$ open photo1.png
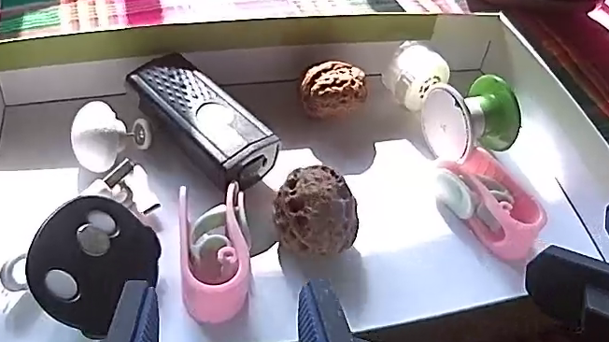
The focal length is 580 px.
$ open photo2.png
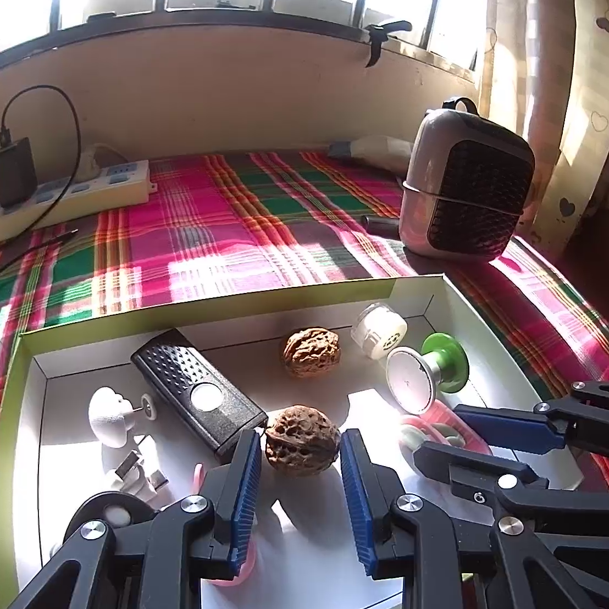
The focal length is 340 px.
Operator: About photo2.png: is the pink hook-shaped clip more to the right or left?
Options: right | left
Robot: right
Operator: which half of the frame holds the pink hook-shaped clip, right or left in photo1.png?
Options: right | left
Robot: left
